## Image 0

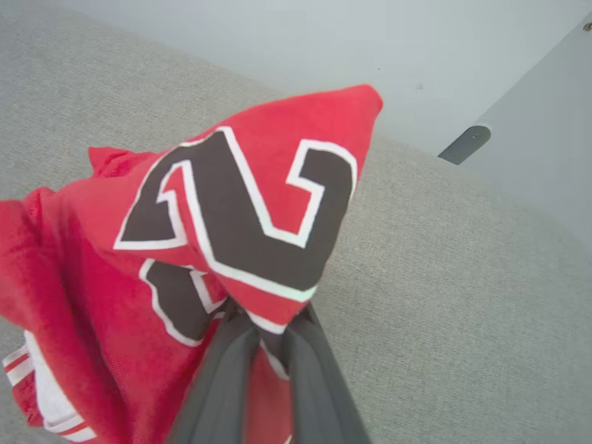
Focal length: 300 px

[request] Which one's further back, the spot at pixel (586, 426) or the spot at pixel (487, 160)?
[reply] The spot at pixel (487, 160).
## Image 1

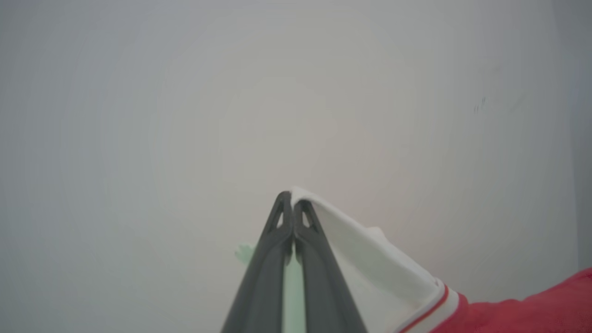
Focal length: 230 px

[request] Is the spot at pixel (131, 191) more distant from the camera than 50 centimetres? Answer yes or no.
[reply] No.
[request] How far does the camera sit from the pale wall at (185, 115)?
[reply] About 30.4 centimetres.
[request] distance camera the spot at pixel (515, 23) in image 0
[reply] About 34.8 centimetres.
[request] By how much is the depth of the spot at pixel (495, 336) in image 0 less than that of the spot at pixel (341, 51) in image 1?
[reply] 6.3 centimetres.
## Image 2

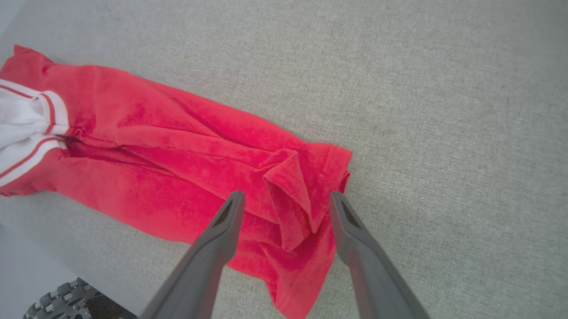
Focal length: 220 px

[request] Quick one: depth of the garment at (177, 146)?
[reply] About 17.2 centimetres.
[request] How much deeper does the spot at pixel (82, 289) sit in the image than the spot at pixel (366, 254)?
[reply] About 13.6 centimetres.
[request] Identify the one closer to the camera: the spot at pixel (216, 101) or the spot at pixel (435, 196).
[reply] The spot at pixel (435, 196).
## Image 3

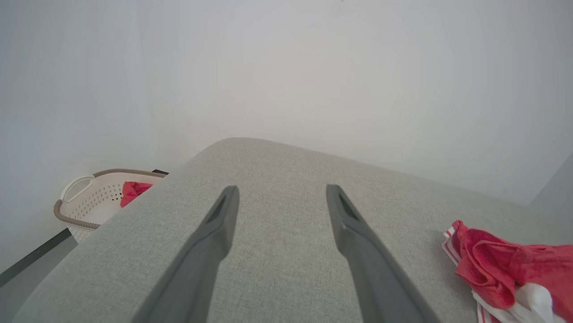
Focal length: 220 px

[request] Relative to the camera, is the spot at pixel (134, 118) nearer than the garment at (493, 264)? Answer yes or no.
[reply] No.
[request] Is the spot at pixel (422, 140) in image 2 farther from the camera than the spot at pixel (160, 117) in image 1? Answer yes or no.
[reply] No.
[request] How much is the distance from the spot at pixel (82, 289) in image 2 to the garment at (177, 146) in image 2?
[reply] About 18.8 centimetres.
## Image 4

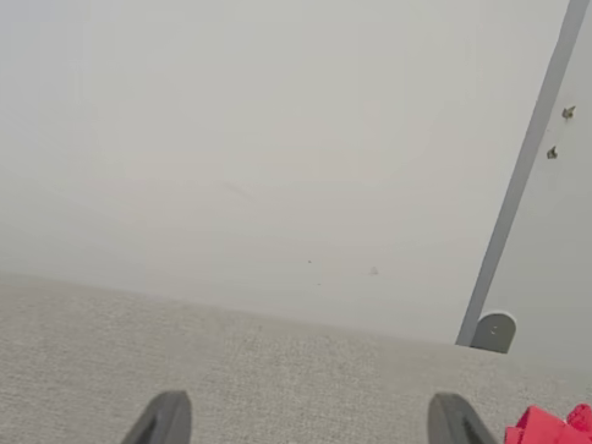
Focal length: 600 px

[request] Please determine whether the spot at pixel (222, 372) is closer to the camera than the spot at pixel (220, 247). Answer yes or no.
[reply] Yes.
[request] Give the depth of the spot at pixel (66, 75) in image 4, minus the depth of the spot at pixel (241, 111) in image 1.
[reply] 22.3 centimetres.
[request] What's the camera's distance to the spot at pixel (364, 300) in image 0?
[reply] About 24.5 centimetres.
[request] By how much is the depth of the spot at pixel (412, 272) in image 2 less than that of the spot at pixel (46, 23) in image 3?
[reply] 28.5 centimetres.
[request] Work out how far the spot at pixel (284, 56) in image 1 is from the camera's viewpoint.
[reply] About 31.9 centimetres.
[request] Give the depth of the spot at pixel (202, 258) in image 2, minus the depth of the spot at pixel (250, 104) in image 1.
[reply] -24.7 centimetres.
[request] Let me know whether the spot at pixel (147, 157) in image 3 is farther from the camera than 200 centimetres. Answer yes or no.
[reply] No.
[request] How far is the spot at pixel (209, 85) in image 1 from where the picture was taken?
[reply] About 31.0 centimetres.
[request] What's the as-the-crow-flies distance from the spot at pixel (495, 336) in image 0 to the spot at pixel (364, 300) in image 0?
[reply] About 12.1 centimetres.
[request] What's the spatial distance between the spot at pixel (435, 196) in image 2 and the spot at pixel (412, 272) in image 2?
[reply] About 5.6 centimetres.
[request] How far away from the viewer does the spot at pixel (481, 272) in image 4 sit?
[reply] About 58.7 centimetres.
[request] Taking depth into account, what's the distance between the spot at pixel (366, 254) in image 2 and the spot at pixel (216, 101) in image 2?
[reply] About 18.4 centimetres.
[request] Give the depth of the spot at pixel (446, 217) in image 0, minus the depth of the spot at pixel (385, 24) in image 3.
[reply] -22.0 centimetres.
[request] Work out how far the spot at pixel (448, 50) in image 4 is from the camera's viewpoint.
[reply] About 50.4 centimetres.
